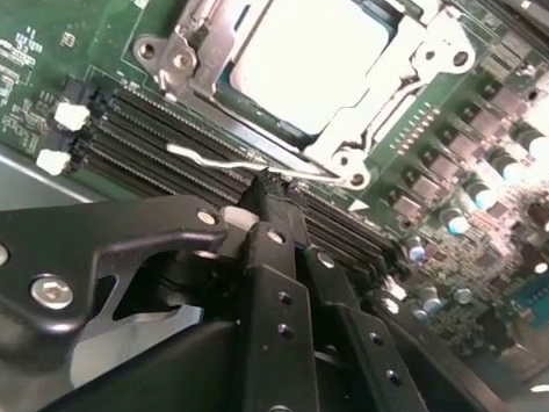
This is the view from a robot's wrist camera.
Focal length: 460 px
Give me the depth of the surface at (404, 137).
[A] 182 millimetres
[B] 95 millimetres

[A]

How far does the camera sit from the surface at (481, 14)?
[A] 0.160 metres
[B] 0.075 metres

[A]

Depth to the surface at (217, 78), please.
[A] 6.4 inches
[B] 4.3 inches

[A]

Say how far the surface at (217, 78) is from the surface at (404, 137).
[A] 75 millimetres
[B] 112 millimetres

[A]

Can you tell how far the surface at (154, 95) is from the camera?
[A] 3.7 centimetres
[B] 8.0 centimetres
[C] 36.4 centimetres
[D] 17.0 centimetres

[D]

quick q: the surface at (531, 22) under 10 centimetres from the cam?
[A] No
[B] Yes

[A]

